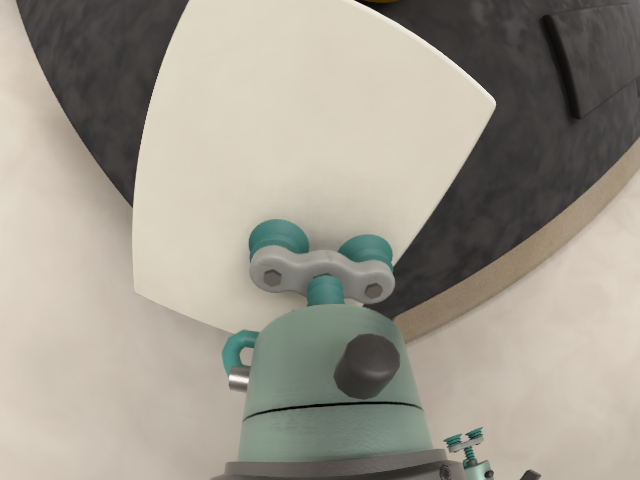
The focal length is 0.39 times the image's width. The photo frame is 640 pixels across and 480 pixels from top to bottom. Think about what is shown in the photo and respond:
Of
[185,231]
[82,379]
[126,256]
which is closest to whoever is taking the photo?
[185,231]

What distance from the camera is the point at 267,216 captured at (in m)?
0.12

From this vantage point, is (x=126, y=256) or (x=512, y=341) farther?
(x=512, y=341)

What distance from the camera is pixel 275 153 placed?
0.10 m

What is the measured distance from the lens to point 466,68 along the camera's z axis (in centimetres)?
21.6

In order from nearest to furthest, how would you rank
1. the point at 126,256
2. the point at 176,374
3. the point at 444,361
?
the point at 176,374 < the point at 126,256 < the point at 444,361

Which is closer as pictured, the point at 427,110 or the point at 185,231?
the point at 427,110

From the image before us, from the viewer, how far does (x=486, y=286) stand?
1.44 meters

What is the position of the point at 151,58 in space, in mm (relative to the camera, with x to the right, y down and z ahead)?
(-209, -225, 197)

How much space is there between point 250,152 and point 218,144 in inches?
0.63

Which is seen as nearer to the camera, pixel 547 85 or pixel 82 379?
pixel 547 85

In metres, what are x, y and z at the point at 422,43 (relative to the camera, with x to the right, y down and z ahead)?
(0.045, -0.087, 0.079)

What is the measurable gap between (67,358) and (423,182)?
34.99 inches

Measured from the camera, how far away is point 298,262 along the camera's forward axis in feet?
0.36

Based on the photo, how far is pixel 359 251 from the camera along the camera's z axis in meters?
0.12

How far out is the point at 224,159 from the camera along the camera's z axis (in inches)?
4.15

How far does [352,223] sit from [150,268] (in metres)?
0.13

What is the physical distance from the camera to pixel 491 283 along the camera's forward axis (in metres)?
1.43

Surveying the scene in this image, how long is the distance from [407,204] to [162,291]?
0.549 ft

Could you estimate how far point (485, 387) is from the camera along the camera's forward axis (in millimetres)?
1089

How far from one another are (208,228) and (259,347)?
0.267ft

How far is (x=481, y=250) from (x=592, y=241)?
2007 mm

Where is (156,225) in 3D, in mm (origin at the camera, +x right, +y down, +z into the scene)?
(-94, -8, 122)
